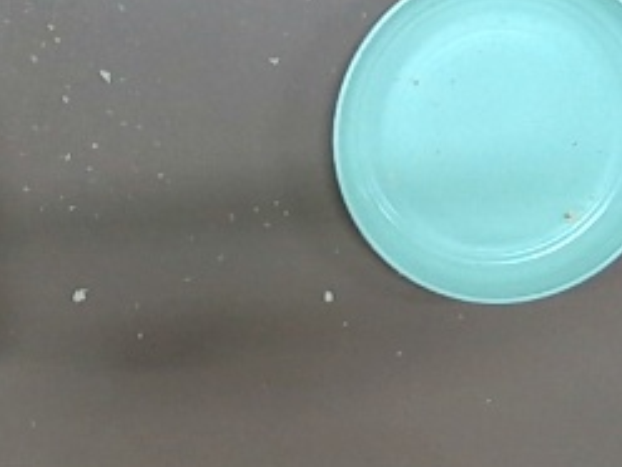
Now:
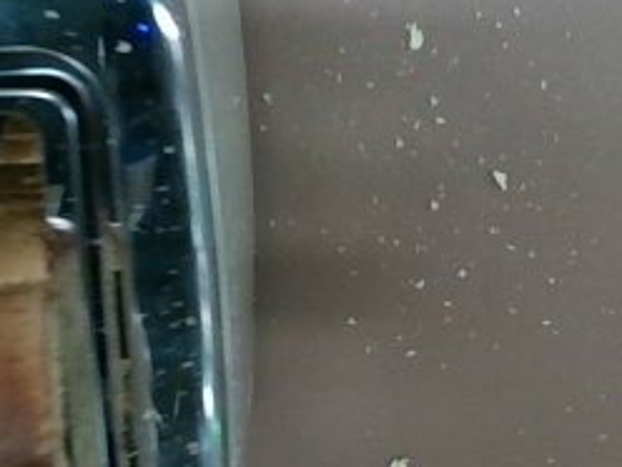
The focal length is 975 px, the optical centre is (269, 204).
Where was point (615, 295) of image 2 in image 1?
[203, 149]
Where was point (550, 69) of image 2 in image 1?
out of view
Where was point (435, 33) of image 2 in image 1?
out of view
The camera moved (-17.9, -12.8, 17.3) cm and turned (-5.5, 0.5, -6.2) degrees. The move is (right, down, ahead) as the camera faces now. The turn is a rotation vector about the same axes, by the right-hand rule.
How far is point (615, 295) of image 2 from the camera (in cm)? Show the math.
Same point in image 1: (203, 149)
Lens distortion: small
With the camera's turn undone = (203, 149) rotated by (5.5, -0.5, 6.2) degrees = (205, 47)
Disparity in x = 205 - 615 = -410 px
Pixels from centre = 205 - 269 = -64 px
Depth = (focal length * move right - pixels from centre * move ahead) / disparity = (975 * (-17.9) - (-64) * 17.3) / (-410) = (-17452.5 - (-1107.2)) / (-410) = -16345.3 / (-410) = 39.9 cm
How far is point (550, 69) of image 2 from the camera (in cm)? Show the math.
Same point in image 1: out of view, so can't triangulate
Estimated depth ~ 36.9 cm
